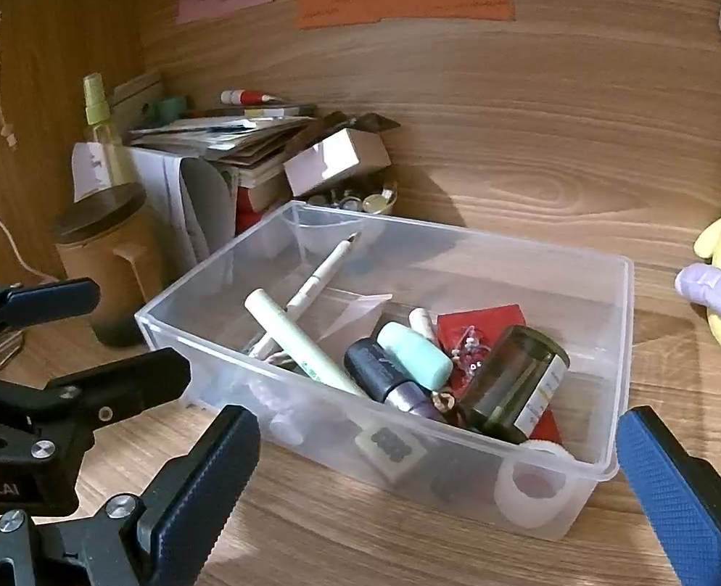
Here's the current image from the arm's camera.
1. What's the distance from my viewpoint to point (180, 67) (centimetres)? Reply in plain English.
Close to 47.7 cm.
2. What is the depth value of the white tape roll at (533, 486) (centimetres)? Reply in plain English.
Somewhere near 15.4 cm.
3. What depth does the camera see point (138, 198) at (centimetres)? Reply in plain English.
It's roughly 31.9 cm from the lens.
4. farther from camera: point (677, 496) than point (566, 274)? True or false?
False
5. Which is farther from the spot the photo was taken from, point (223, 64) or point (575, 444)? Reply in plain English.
Probably point (223, 64).
